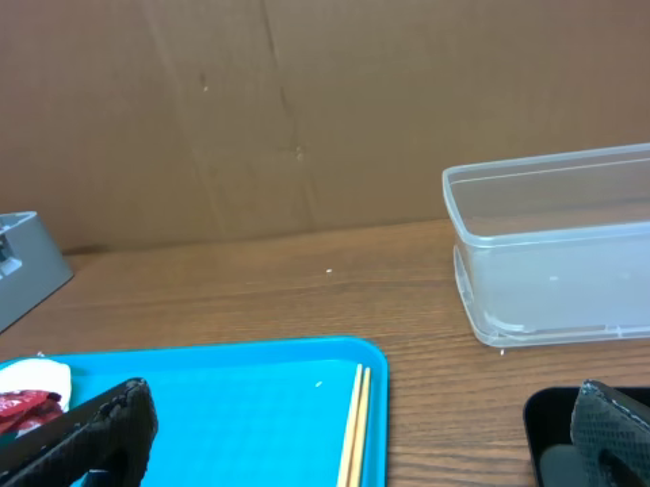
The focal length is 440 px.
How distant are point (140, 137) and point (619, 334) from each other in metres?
0.62

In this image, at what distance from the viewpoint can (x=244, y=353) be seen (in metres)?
0.40

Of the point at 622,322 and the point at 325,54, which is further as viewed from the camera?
the point at 325,54

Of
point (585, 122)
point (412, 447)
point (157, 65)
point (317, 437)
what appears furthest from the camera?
point (157, 65)

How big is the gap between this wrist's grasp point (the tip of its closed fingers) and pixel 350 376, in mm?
277

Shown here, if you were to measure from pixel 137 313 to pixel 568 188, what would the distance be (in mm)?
512

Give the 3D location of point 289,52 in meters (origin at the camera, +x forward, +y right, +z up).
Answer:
(0.546, -0.043, 0.237)

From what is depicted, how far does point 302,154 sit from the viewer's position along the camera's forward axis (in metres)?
0.61

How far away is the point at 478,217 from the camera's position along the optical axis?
1.571 feet

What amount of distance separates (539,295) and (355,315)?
17.9 centimetres

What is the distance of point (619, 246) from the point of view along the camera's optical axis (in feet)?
0.98

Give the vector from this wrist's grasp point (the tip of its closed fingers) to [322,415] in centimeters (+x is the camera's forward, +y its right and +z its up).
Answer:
(23.5, -0.9, -9.5)

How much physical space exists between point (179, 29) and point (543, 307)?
0.52 m

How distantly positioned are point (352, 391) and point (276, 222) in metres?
0.37

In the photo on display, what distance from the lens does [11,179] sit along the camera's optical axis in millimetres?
708

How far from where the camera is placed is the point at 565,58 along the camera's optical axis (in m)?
0.49

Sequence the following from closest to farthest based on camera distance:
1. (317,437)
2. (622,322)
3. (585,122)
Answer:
(317,437), (622,322), (585,122)

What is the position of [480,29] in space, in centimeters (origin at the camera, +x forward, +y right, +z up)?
(49.6, 18.2, 25.1)

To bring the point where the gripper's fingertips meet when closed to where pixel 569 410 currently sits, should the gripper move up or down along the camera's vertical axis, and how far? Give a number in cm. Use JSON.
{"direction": "down", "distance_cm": 6.7}

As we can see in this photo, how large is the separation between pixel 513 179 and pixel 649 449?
1.401ft

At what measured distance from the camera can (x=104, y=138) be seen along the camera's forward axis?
2.119 feet

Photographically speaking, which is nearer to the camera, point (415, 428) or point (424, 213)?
point (415, 428)

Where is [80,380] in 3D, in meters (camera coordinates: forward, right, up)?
(0.432, -0.229, -0.130)

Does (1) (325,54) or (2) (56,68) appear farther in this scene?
(2) (56,68)

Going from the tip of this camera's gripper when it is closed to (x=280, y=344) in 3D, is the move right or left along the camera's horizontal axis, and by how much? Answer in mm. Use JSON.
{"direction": "left", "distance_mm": 46}

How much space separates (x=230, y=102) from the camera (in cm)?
58.9

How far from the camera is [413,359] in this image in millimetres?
371
